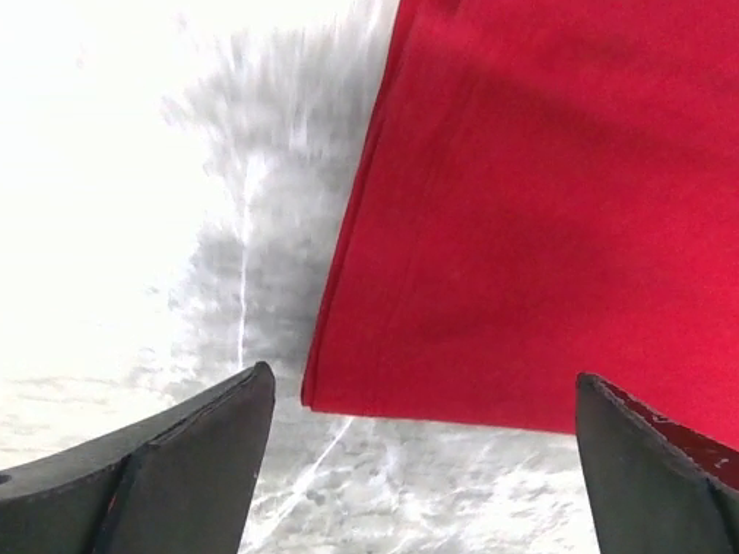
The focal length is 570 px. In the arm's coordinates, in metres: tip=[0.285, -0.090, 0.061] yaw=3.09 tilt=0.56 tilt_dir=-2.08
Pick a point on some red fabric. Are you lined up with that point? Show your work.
Red fabric: at (637, 176)
Where the gripper would land: (389, 313)
Offset right in the image ≈ 0.085 m
Offset up in the image ≈ 0.044 m
Image right, in the arm's axes = (cos(yaw), sin(yaw)) = (cos(3.09), sin(3.09)) = (-0.999, 0.052)
Image up, in the arm's axes = (-sin(yaw), cos(yaw)) = (-0.052, -0.999)
Move = offset right × image right + offset up × image up = 0.085 × (-0.999, 0.052) + 0.044 × (-0.052, -0.999) = (-0.087, -0.040) m
New position = tip + move = (0.285, -0.090) + (-0.087, -0.040) = (0.198, -0.130) m
Length of the move = √((-0.087)² + (-0.040)²) = 0.096 m
Lined up (within 0.02 m)? 0.096 ≥ 0.02, so no
